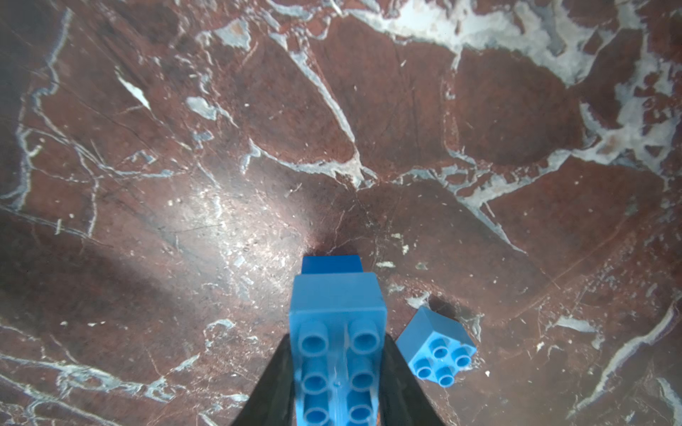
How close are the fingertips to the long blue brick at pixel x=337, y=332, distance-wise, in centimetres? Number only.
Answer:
2.1
